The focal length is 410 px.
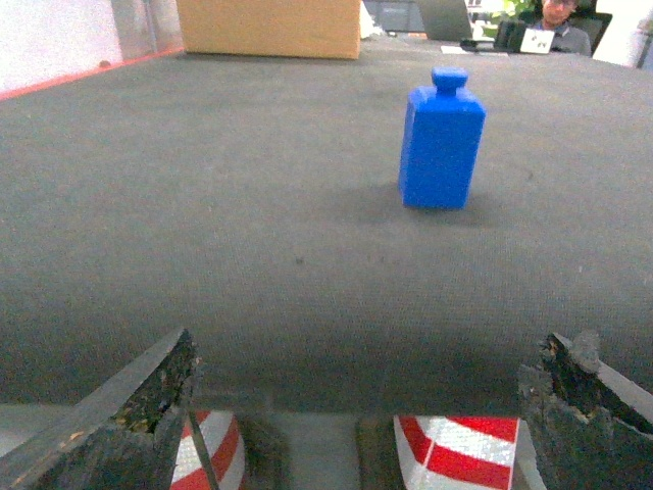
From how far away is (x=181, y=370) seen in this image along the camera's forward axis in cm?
9.1

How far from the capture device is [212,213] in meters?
0.285

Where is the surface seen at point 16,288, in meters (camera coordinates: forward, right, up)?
(0.219, -0.170, -0.018)

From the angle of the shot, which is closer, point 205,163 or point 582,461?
point 582,461

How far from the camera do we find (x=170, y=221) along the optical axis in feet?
0.901

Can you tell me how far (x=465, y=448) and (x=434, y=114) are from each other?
653 mm

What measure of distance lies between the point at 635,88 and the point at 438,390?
90.5 cm

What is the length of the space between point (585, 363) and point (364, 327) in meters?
0.128

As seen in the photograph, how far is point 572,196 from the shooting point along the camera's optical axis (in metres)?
0.324

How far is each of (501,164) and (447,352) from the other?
0.242 meters

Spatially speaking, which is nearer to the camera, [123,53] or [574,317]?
[574,317]

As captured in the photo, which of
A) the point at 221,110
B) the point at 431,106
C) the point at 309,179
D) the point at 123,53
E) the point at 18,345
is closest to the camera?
the point at 18,345

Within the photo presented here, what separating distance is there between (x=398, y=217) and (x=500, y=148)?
21.1 cm

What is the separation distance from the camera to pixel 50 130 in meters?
0.449

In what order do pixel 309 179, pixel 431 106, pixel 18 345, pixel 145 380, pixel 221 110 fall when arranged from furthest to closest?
1. pixel 221 110
2. pixel 309 179
3. pixel 431 106
4. pixel 18 345
5. pixel 145 380

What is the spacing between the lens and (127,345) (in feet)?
0.677

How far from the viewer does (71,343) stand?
0.683 ft

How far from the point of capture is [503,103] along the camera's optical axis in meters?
0.633

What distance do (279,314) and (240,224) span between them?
0.086 meters

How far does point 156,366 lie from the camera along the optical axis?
81 mm

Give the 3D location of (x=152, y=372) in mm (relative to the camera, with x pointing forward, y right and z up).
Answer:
(80, -36, -23)

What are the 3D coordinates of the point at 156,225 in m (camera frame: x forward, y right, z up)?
(0.270, -0.118, 0.020)

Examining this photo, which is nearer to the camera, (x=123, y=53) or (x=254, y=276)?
(x=254, y=276)
